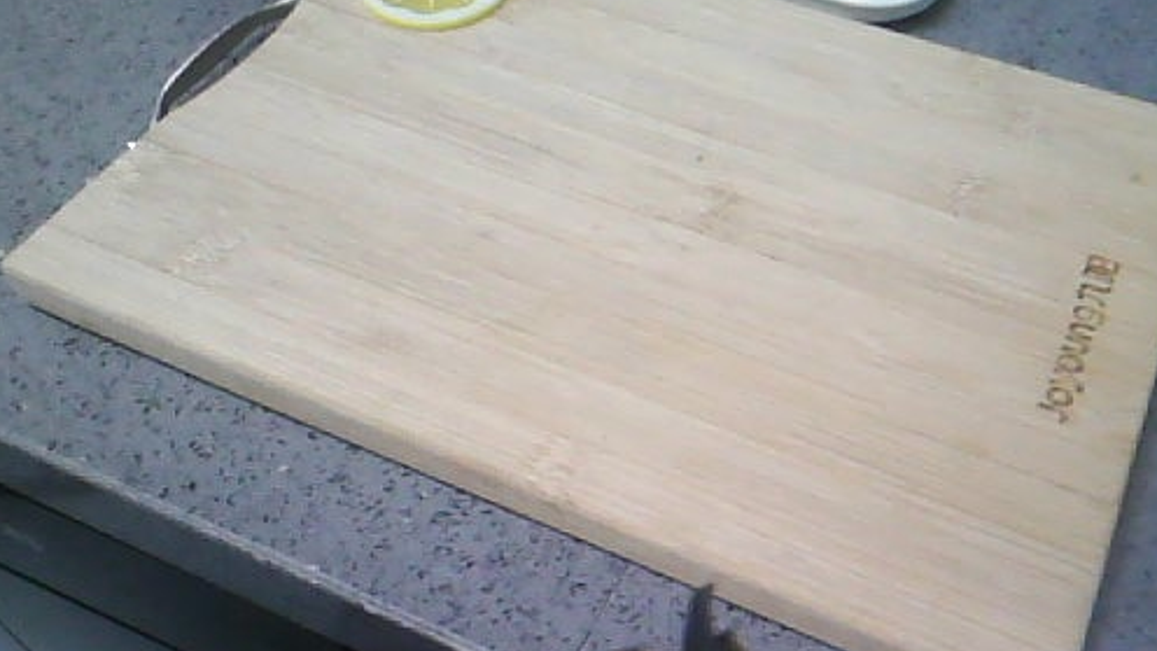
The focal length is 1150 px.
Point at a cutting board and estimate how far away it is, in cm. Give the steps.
Pixel: (780, 297)
Endpoints: (248, 60), (1137, 432)
Apparent size = sqrt((1137 - 248)^2 + (432 - 60)^2) = 964 px
Physical size ≈ 31.6 cm
Depth = focal length * physical size / apparent size = 1150 * 31.6 / 964 = 37.7 cm
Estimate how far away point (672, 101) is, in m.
0.401
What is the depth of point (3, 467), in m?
0.344
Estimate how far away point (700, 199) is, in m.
0.373
